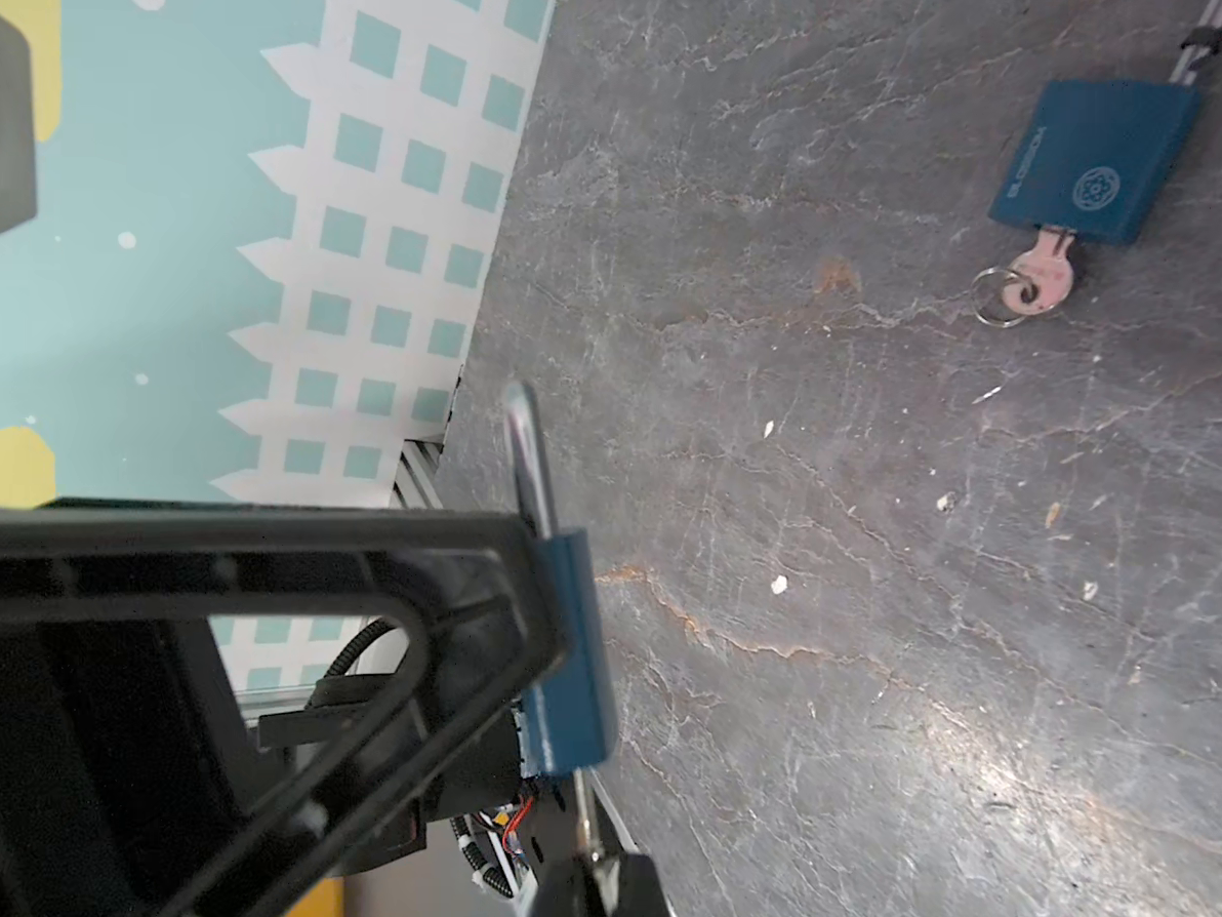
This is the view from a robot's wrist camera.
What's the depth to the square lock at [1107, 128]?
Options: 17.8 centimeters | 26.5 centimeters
17.8 centimeters
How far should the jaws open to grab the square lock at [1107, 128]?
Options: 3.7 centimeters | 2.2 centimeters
3.7 centimeters
